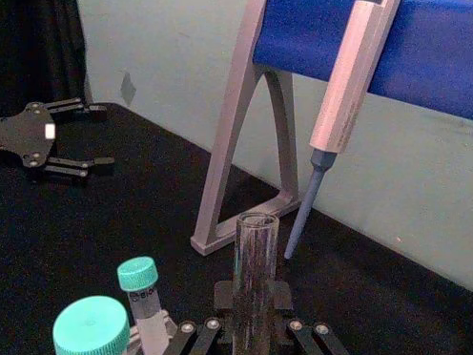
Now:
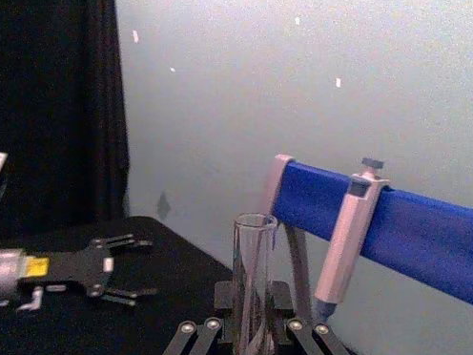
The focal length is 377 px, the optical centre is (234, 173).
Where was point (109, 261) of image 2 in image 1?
[50, 127]
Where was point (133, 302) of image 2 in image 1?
[84, 173]
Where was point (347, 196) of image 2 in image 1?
[357, 2]
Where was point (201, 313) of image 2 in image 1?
[175, 193]
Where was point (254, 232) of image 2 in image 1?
moved
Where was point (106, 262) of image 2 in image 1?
[47, 129]
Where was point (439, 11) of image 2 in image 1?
out of view
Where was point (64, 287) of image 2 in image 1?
out of view
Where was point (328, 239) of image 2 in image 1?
[326, 74]
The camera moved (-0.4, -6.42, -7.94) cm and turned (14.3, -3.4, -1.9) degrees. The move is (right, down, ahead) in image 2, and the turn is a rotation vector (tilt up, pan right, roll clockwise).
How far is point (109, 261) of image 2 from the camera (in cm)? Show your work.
Match in image 1: (50, 127)
Lens distortion: small
Corrected for the turn = (50, 127) rotated by (-14.3, 3.4, 1.9) degrees = (77, 216)
Disparity in y = 216 - 261 = -45 px
Pixels from centre = 216 - 173 = 43 px
Depth = (focal length * move down - pixels from centre * move ahead) / disparity = (377 * (-6.42) - 43 * (-7.94)) / (-45) = (-2420.34 - (-341.42)) / (-45) = -2078.92 / (-45) = 46.2 cm
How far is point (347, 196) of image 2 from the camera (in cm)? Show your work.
Match in image 1: (357, 2)
Lens distortion: small
Corrected for the turn = (357, 2) rotated by (-14.3, 3.4, 1.9) degrees = (376, 108)
Disparity in y = 108 - 196 = -88 px
Pixels from centre = 108 - 173 = -65 px
Depth = (focal length * move down - pixels from centre * move ahead) / disparity = (377 * (-6.42) - (-65) * (-7.94)) / (-88) = (-2420.34 - 516.1) / (-88) = -2936.44 / (-88) = 33.4 cm
